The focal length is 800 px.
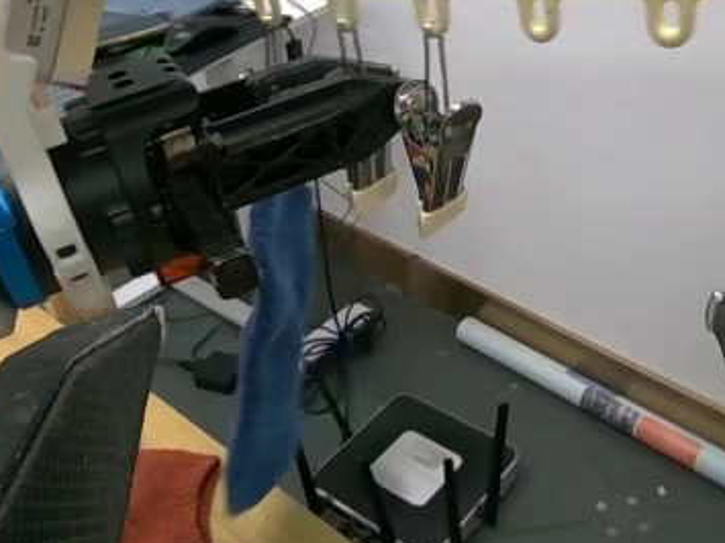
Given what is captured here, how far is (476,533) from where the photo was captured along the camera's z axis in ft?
3.683

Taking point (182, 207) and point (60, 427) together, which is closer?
point (60, 427)

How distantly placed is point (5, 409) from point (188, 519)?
350 mm

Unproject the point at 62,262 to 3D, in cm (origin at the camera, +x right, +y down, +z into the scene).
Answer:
(-8.2, -0.3, 21.7)

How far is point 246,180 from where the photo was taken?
0.770 feet

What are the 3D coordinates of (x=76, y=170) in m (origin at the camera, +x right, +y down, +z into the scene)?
(-0.078, -0.028, 0.217)

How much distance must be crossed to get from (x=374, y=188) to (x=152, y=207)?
80 mm

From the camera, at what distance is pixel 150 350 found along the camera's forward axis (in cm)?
10.1

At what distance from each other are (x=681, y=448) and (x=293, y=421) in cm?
98.0

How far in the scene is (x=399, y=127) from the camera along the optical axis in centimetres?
25.0

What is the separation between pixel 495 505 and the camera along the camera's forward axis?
3.551ft

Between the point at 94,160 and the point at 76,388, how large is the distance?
6.06 inches

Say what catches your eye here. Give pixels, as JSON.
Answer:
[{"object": "blue sock", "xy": [266, 346]}]

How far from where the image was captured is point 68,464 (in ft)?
0.245

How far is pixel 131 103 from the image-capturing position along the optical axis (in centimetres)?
22.0

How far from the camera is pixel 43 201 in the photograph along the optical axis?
209mm

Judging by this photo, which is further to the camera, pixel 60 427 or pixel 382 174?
pixel 382 174
